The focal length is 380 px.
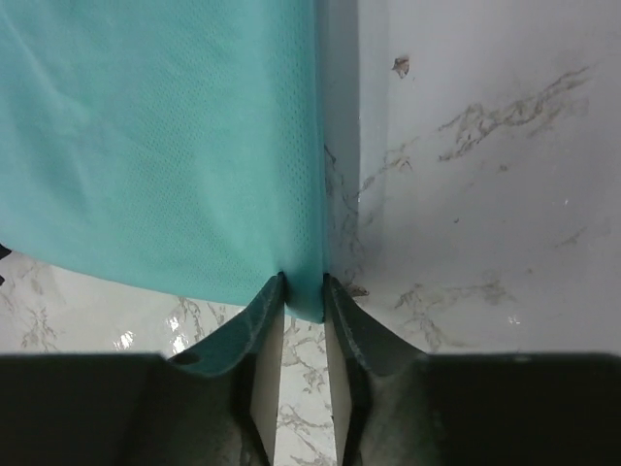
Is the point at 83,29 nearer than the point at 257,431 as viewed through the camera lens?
No

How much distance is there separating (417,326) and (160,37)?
0.14 m

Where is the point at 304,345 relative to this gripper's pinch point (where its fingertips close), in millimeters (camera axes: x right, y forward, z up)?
(0, 22, -29)

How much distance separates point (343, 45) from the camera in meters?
0.12

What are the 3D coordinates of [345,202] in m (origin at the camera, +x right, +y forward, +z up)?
(0.013, 0.136, 0.011)

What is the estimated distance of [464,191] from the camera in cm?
11.6

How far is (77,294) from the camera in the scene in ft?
0.81

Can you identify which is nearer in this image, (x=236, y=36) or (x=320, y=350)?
(x=236, y=36)

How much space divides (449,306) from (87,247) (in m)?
0.17

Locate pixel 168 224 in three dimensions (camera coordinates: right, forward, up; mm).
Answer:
(-61, 164, 4)

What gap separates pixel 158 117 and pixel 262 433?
119 mm

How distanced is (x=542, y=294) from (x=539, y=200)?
31 mm

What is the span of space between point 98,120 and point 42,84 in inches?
1.28

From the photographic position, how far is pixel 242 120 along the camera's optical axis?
0.438 feet

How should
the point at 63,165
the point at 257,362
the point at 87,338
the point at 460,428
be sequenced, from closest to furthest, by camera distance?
the point at 460,428, the point at 257,362, the point at 63,165, the point at 87,338

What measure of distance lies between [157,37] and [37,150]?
9.0 centimetres

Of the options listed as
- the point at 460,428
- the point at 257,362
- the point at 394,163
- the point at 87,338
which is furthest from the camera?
the point at 87,338

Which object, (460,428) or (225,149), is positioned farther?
(225,149)

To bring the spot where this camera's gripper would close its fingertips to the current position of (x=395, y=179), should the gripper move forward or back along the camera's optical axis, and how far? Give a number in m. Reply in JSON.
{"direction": "back", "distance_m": 0.024}

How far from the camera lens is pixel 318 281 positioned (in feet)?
0.47

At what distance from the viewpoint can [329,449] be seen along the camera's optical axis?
7.54 inches

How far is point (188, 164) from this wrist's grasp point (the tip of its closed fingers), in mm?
67

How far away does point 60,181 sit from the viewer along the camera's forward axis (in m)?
0.18

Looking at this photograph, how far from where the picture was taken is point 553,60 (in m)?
0.10

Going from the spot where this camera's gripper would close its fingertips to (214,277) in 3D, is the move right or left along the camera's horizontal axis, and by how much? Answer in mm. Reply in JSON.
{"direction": "left", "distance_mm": 39}

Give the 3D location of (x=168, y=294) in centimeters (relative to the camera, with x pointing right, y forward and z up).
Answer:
(-7.5, 20.3, -3.2)

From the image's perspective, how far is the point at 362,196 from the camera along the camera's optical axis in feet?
0.43
